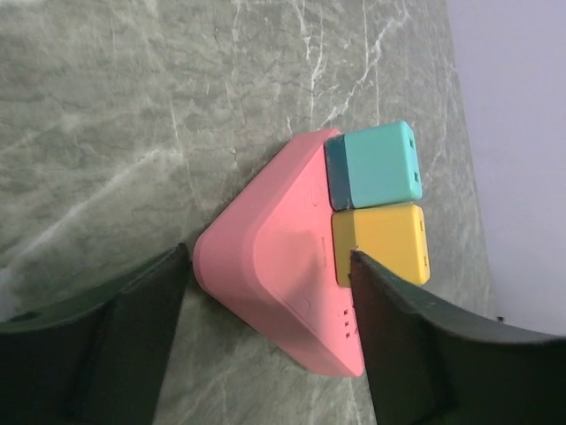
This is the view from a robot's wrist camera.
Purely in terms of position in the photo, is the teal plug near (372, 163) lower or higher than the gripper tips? Higher.
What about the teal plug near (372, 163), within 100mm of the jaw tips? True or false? True.
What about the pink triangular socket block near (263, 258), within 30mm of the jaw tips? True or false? True.
